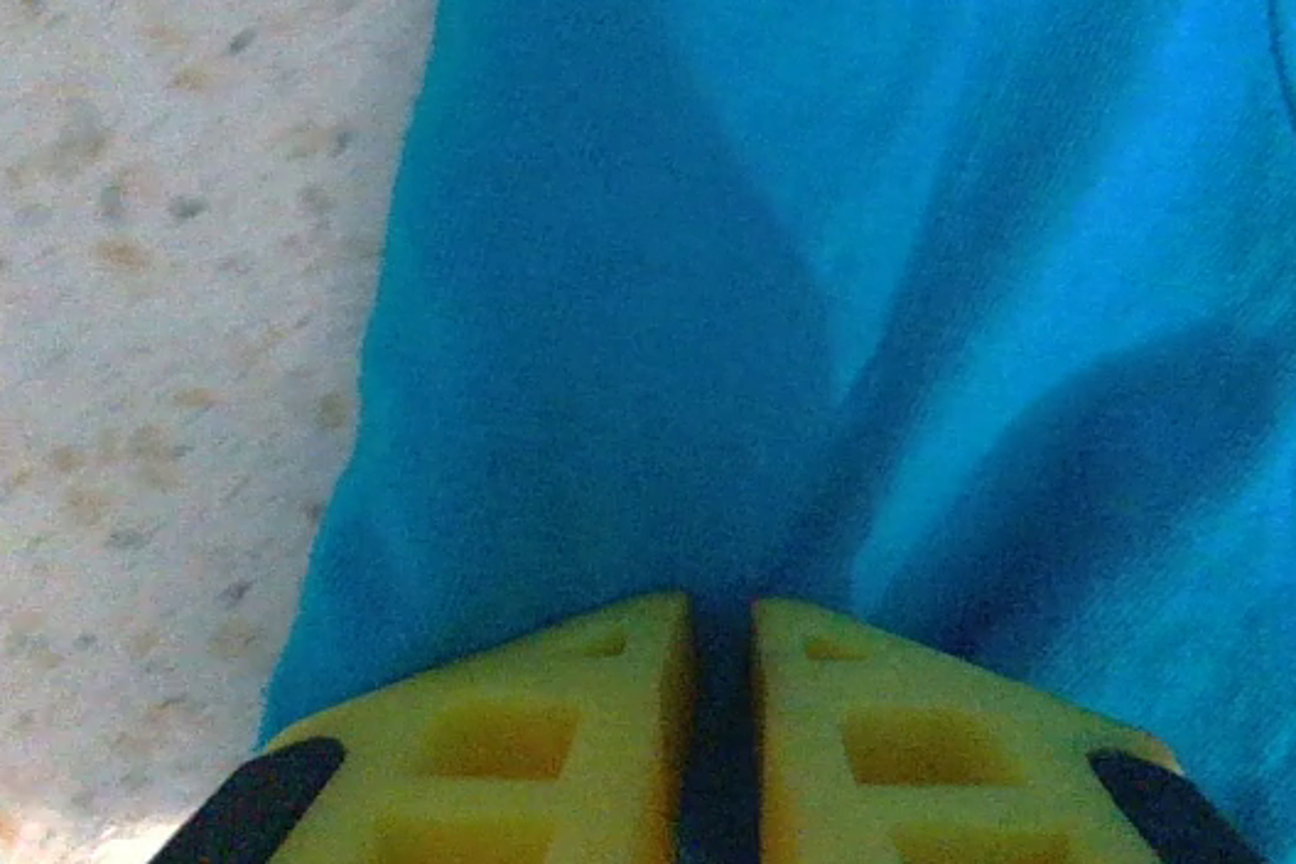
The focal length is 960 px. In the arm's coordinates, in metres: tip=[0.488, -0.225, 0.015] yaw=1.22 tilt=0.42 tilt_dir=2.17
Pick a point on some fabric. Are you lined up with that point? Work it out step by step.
Fabric: at (936, 224)
Where the gripper would land: (712, 649)
Error right in the image ≈ 0.021 m
Error up in the image ≈ 0.042 m
Image right, in the arm's axes = (cos(yaw), sin(yaw)) = (cos(1.22), sin(1.22)) = (0.344, 0.939)
Image up, in the arm's axes = (-sin(yaw), cos(yaw)) = (-0.939, 0.344)
Move = error right × image right + error up × image up = 0.021 × (0.344, 0.939) + 0.042 × (-0.939, 0.344) = (-0.032, 0.034) m
Goal = tip + move = (0.488, -0.225) + (-0.032, 0.034) = (0.456, -0.191) m
Distance to move = √((-0.032)² + 0.034²) = 0.047 m
Lined up (within 0.02 m)? 0.047 ≥ 0.02, so no
